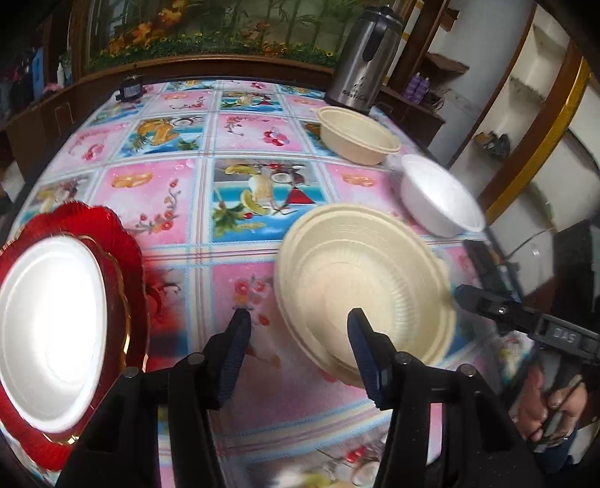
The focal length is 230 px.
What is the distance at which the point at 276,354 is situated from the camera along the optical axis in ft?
0.50

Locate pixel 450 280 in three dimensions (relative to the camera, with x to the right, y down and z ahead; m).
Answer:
(0.189, 0.034, 0.243)

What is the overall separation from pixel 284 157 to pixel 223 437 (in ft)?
1.00

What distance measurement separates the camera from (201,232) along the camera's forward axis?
19.2 cm

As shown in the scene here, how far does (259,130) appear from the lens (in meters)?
0.32

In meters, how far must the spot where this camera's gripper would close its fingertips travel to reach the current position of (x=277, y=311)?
0.04

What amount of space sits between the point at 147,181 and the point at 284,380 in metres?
0.24

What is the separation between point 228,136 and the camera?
0.29 meters

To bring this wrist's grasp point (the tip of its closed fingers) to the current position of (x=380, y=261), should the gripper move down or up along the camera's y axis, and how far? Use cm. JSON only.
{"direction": "up", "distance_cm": 2.8}

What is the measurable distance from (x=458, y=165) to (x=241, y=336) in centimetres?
150.9

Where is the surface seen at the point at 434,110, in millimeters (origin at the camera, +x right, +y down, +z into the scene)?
(989, -1049, 1244)

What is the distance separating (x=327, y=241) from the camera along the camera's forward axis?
0.18 metres

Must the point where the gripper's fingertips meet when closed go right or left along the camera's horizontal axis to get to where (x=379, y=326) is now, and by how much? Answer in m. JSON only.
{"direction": "right", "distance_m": 0.065}

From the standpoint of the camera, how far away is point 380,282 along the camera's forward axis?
0.632ft

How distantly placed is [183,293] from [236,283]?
0.139 ft

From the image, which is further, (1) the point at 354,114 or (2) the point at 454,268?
(1) the point at 354,114

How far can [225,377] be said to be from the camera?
7.4cm

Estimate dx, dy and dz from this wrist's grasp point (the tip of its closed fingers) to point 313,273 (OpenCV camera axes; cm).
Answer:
(1.1, -1.9, 4.9)

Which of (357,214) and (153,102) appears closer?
(357,214)

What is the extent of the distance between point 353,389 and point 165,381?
0.435 ft

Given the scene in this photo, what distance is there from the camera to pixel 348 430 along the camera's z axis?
4.93 inches

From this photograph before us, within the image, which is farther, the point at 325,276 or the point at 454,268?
the point at 454,268

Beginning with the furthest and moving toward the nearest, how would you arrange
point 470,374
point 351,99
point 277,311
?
point 351,99
point 277,311
point 470,374

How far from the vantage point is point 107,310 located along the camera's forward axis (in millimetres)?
89

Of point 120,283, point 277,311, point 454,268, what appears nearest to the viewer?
point 120,283

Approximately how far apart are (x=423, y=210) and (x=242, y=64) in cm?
119.3

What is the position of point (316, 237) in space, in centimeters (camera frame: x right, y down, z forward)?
(1.3, -1.2, 17.5)
